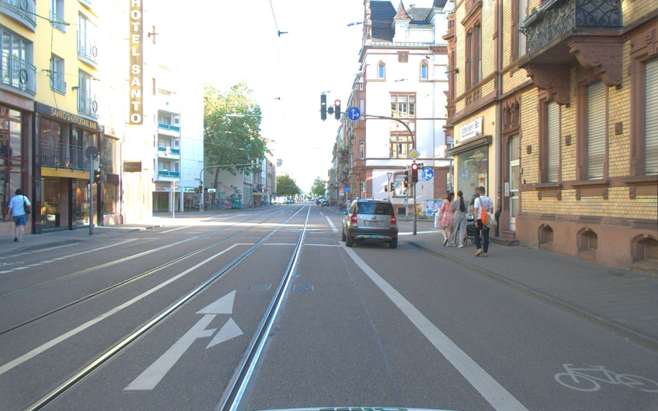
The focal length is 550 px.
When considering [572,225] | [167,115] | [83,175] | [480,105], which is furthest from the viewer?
[167,115]

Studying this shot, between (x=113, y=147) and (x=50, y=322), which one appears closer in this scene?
(x=50, y=322)

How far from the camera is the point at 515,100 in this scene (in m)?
17.2

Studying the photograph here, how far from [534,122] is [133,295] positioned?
1210 centimetres

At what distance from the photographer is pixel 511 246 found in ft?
54.7

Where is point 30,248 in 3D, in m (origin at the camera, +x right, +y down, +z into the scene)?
(-8.45, 1.22, 15.38)

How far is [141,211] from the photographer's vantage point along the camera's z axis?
38.1 metres

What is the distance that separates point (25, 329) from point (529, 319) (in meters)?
6.03

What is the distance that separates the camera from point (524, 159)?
54.4 ft

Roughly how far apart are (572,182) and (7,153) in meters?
22.4

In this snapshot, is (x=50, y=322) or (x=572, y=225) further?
(x=572, y=225)

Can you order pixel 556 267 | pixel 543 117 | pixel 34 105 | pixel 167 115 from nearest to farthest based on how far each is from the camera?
pixel 556 267 → pixel 543 117 → pixel 34 105 → pixel 167 115

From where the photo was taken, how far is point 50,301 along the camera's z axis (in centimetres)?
790

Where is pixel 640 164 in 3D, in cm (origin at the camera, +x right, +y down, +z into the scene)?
(601, -71, 1086)

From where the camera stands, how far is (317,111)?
2510 centimetres

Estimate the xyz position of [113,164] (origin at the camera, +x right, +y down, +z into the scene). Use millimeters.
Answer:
(-13330, -2184, 33351)

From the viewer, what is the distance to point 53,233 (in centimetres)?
2286

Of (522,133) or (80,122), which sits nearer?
(522,133)

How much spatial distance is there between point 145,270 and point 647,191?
9.89m

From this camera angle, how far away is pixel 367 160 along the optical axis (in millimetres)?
58260

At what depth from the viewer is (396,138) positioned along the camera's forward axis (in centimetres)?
5844

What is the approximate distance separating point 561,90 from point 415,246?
8.25 meters

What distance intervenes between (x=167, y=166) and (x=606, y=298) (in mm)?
68529
